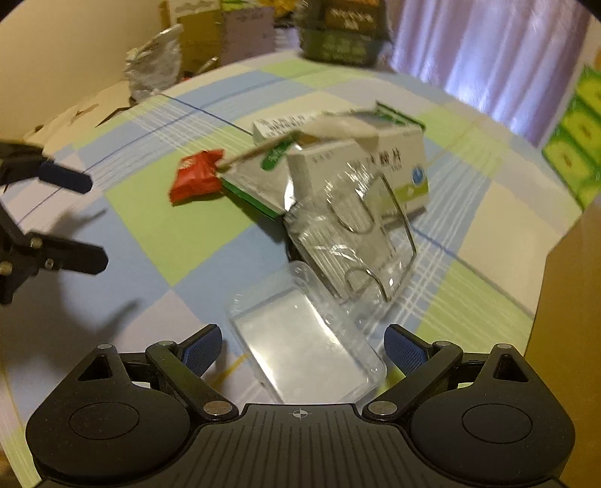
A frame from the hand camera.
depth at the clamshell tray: 6.5 inches
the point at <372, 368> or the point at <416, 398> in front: The point at <416, 398>
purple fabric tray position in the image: Not visible
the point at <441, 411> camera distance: 2.0 inches
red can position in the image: Red can not visible
